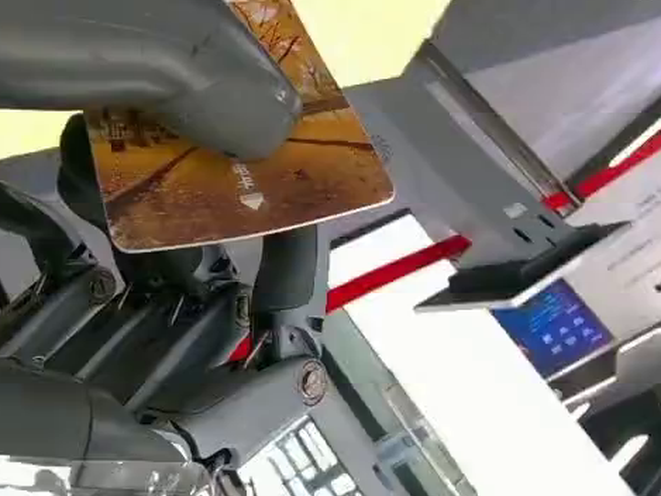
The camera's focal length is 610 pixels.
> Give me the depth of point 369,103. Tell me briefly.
Maybe 1.66 m.
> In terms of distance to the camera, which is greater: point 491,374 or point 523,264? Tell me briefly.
Point 491,374 is further.
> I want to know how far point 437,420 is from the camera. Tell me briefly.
The camera is 3.47 m from point 437,420.
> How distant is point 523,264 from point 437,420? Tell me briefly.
2.23 m or so.
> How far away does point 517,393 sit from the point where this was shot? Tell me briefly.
That's 3.81 m.
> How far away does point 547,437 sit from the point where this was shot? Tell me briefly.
I'd say 3.70 m.
